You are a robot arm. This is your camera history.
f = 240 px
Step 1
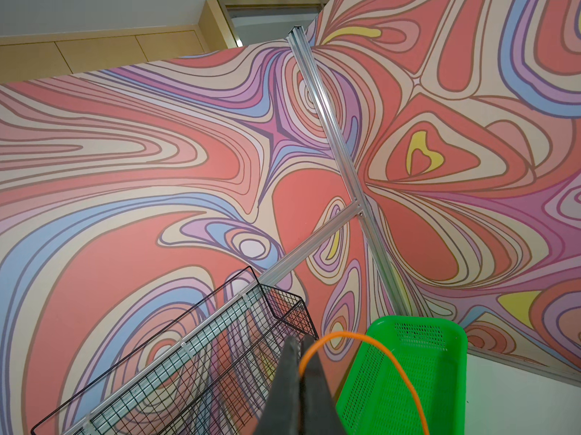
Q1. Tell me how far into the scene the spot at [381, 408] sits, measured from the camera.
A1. 64.3 cm

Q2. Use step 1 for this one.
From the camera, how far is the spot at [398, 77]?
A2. 54.6 cm

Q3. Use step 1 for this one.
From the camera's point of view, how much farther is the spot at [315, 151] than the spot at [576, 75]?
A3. 35.4 cm

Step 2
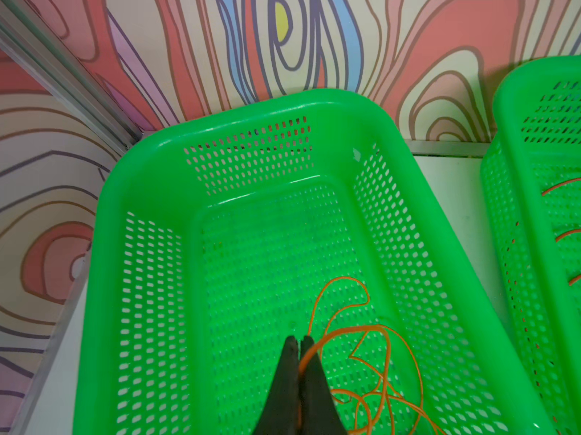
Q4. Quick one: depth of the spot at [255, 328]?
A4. 24.8 cm

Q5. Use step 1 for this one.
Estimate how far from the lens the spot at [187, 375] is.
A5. 48.8 cm

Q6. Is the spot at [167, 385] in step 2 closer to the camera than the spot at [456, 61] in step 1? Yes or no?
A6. Yes

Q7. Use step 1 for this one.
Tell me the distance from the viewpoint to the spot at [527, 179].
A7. 46.0 cm

